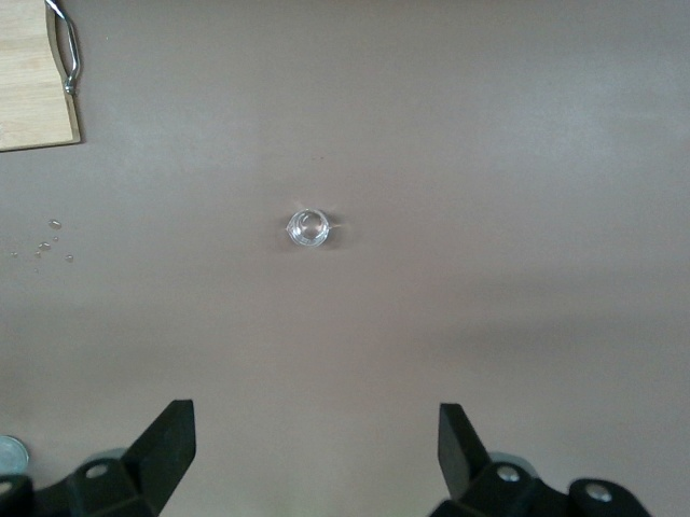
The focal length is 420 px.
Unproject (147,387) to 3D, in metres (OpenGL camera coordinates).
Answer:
(-0.296, -0.188, -0.612)

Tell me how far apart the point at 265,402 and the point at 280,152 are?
1.182 ft

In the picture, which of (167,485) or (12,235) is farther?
(12,235)

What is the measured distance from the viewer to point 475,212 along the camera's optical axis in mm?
569

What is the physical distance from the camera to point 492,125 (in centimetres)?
55.0

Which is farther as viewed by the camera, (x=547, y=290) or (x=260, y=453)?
(x=260, y=453)

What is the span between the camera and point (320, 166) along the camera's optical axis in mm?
559

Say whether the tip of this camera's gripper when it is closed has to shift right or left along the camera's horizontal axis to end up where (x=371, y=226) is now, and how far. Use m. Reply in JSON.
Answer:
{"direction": "right", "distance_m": 0.043}

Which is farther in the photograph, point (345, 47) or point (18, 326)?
point (18, 326)

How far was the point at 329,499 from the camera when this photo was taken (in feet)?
2.110

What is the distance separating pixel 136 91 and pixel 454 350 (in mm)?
561

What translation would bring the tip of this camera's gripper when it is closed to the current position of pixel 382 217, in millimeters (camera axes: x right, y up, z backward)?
(58, 119, -406)

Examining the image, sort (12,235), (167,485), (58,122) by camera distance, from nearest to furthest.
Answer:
1. (167,485)
2. (58,122)
3. (12,235)

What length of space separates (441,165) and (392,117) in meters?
0.090

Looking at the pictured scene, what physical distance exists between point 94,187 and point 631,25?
2.419ft

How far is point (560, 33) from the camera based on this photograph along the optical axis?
53.2 centimetres

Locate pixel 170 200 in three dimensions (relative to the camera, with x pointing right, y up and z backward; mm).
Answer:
(-241, 81, -566)

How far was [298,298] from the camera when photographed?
58.9 cm

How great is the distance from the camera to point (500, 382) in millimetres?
611

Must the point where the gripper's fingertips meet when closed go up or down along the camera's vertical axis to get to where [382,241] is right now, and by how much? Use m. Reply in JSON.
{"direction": "up", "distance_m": 0.085}

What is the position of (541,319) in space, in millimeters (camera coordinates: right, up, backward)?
(278, -85, -595)

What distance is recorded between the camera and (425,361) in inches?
23.81

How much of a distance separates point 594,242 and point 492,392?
0.847ft

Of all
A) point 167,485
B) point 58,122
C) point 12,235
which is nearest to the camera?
point 167,485

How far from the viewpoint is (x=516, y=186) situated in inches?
22.19

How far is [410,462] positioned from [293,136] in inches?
20.00

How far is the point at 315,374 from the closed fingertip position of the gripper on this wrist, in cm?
45.8
